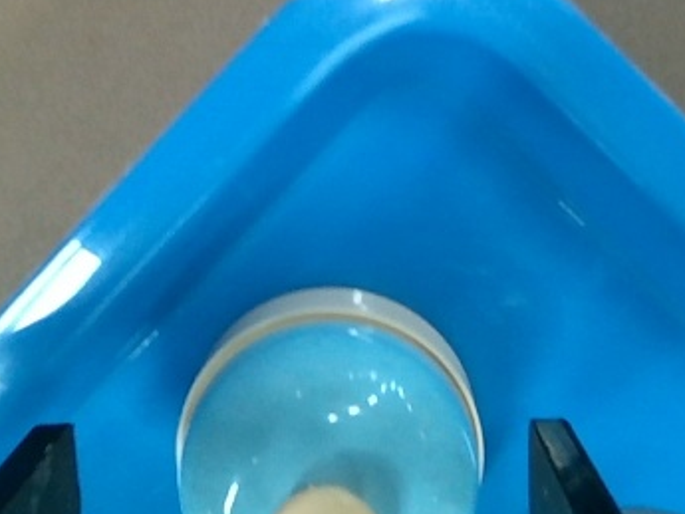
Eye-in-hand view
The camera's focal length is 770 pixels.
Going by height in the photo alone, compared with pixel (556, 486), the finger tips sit higher.
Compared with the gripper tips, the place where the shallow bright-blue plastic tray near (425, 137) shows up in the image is higher.
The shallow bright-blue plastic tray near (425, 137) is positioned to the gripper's right.
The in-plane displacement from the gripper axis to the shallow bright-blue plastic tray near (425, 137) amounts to 0.026 m right and 0.063 m up.
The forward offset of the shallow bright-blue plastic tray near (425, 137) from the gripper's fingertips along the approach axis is 0.006 m.
